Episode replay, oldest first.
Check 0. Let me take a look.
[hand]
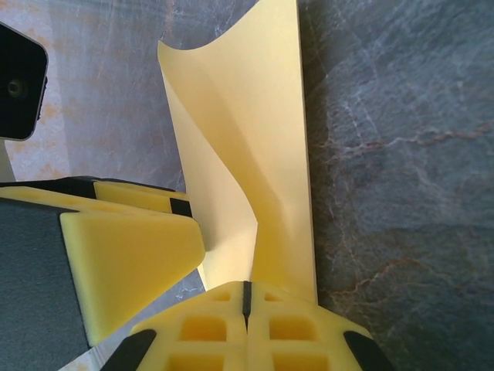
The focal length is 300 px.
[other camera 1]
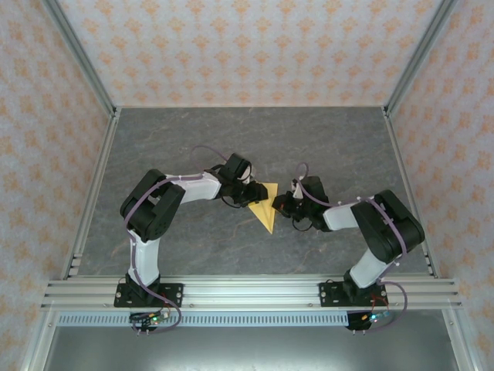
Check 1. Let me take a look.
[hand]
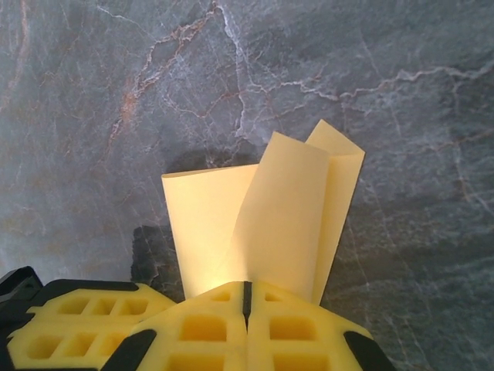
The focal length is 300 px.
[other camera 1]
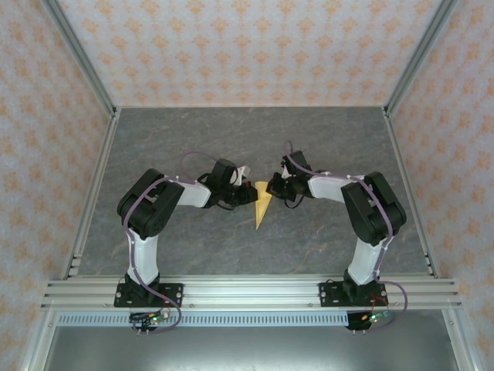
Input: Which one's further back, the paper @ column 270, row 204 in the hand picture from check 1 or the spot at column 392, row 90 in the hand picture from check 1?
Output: The paper @ column 270, row 204 in the hand picture from check 1 lies farther out.
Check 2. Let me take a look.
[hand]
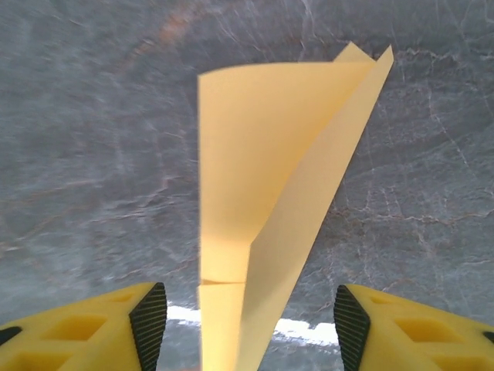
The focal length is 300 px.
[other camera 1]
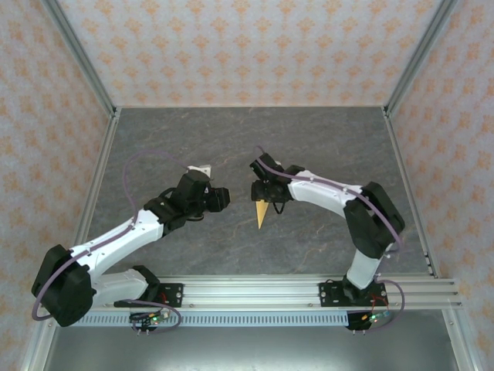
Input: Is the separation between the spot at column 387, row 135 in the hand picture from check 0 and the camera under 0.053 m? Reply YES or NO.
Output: NO.
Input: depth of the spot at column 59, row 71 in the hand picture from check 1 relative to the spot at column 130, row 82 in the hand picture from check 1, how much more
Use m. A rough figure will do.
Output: The spot at column 59, row 71 in the hand picture from check 1 sits 0.04 m further back.
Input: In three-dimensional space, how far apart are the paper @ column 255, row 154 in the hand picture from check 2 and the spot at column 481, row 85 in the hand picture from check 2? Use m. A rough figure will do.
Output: Looks like 0.10 m.
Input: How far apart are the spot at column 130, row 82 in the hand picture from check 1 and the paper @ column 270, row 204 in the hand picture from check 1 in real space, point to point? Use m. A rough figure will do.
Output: I get 0.08 m.
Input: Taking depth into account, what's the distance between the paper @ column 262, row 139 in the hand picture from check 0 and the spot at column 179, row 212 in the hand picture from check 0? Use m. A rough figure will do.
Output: Approximately 0.06 m.
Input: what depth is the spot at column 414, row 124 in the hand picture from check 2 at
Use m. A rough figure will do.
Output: Its depth is about 0.13 m.
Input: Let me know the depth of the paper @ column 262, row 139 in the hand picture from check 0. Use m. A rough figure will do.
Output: 0.10 m from the camera.
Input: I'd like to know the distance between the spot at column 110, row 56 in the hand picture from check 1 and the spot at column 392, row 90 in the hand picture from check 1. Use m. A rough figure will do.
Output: It's about 0.12 m.
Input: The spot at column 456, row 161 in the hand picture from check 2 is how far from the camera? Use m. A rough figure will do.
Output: 0.13 m or so.
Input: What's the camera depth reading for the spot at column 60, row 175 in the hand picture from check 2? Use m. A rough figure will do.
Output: About 0.16 m.
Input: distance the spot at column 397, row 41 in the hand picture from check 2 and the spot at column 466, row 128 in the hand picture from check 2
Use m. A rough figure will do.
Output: Straight line: 0.05 m.
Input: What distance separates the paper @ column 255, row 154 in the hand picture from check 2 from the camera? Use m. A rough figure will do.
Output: Estimated at 0.14 m.
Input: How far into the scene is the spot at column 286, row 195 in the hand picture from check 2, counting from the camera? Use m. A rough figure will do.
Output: Roughly 0.13 m from the viewpoint.
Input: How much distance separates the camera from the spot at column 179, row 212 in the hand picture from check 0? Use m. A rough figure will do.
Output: Looks like 0.14 m.
